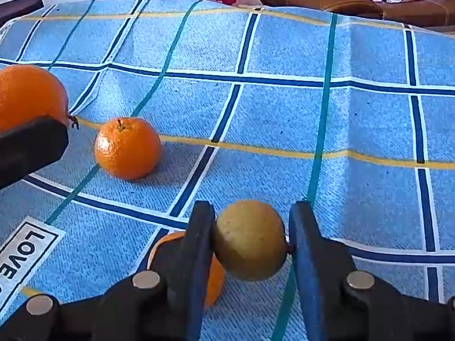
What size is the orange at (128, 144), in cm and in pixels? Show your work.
Physical size ≈ 4.3 cm
Endpoints: (128, 117), (128, 180)
Apparent size = 180 - 117 = 63 px
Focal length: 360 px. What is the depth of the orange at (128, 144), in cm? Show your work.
Distance from the camera = focal length · physical size / apparent size = 360 · 4.3 / 63 = 24.6 cm
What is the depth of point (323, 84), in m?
0.299
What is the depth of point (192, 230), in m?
0.100
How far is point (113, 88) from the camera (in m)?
0.321
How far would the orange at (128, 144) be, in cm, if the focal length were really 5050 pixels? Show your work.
Distance from the camera = focal length · physical size / apparent size = 5050 · 4.3 / 63 = 344.7 cm
